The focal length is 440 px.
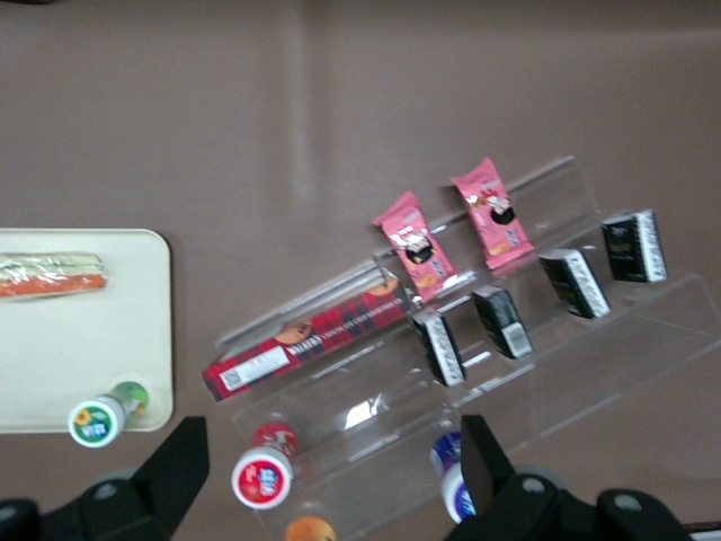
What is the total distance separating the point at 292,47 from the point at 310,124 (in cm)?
10.3

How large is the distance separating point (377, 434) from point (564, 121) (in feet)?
1.62

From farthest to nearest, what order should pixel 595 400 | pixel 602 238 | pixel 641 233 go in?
pixel 595 400 > pixel 602 238 > pixel 641 233

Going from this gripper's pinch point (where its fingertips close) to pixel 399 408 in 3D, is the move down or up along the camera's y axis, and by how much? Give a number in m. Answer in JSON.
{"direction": "down", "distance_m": 0.133}

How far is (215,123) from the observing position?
1.855 ft

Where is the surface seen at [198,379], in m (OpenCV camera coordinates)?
(-0.222, 0.145, 0.578)

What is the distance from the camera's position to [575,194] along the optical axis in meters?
0.59

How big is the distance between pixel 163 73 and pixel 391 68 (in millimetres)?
297

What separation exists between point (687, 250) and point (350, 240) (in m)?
0.47

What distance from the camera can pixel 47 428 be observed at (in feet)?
1.87

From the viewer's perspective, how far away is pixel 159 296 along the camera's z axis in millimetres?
568

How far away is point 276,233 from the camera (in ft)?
1.88

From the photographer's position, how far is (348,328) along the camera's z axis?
471 mm

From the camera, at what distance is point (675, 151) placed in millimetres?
587

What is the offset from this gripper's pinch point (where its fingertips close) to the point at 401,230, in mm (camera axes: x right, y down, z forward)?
(52, -101, 359)

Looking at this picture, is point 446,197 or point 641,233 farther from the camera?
point 446,197

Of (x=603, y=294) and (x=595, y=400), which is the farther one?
(x=595, y=400)

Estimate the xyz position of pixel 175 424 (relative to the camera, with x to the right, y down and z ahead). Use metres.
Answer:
(-0.255, 0.206, 0.579)

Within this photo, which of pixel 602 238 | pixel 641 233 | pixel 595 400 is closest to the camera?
pixel 641 233

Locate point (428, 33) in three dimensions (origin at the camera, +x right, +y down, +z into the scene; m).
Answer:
(0.084, -0.315, 0.570)

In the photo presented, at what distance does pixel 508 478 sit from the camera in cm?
10.2

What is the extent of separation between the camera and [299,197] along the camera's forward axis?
0.57 metres

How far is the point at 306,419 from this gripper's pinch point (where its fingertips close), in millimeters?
459

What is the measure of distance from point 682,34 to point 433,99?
0.35 m

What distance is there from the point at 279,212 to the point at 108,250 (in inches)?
9.02

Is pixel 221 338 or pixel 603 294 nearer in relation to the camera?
pixel 603 294

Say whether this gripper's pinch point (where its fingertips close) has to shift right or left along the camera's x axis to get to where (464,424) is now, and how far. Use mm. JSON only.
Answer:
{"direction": "right", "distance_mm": 40}
